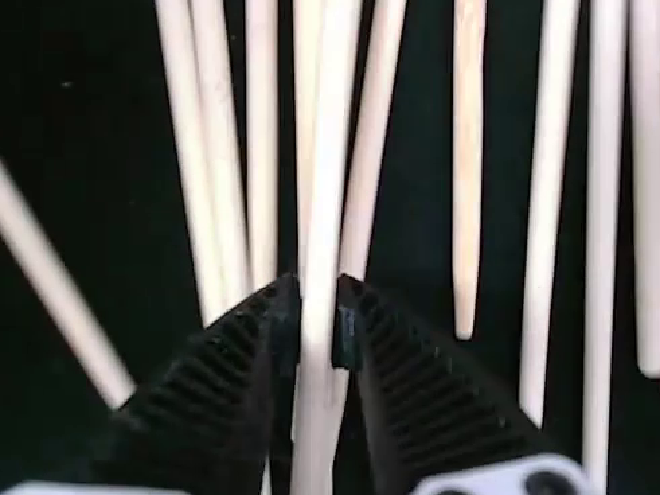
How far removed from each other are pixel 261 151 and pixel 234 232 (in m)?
0.019

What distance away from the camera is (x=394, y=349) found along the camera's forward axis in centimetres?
10.8

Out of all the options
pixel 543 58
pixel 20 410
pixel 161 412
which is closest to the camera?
pixel 161 412

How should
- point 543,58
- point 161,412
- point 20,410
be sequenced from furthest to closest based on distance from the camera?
point 20,410 > point 543,58 > point 161,412

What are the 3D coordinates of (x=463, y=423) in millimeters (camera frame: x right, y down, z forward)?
(20, 26, 91)

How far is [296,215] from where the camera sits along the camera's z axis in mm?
130

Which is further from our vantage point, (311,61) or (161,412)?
(311,61)

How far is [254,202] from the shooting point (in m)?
0.127

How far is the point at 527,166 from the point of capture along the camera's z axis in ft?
0.411

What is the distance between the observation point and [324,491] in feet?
0.492

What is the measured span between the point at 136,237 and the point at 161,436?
52 millimetres

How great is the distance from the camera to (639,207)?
5.00 inches

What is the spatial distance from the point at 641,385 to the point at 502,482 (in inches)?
3.44

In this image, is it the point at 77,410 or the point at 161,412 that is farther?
the point at 77,410

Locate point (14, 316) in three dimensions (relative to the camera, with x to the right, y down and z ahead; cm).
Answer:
(-6.8, 1.5, 13.6)

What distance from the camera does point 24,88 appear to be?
0.389 ft

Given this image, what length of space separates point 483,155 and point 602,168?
0.97 inches

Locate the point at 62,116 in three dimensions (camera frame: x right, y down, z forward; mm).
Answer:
(-52, -26, 121)

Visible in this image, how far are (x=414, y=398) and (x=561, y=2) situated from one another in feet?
0.254

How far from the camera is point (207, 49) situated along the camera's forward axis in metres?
0.116

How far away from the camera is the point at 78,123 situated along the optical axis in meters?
0.121

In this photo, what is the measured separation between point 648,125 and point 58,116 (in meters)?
0.117
